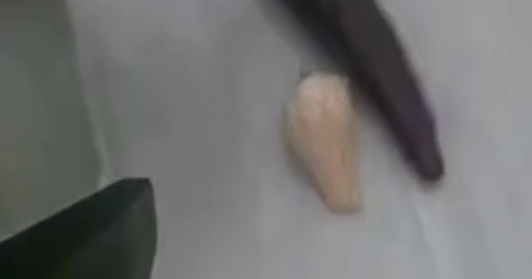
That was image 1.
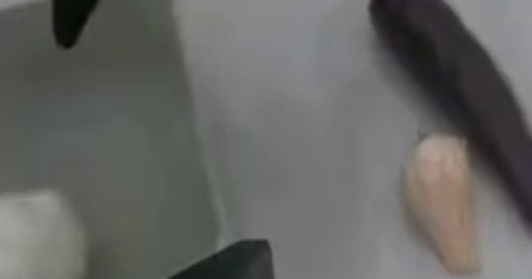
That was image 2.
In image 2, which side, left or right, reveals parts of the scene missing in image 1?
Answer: Left.
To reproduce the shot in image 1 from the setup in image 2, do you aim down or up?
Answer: Down.
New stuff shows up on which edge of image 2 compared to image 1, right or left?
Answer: Left.
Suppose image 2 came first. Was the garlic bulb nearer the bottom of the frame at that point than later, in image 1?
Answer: Yes.
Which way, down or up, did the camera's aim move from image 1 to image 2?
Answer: Up.
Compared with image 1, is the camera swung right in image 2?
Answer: No.
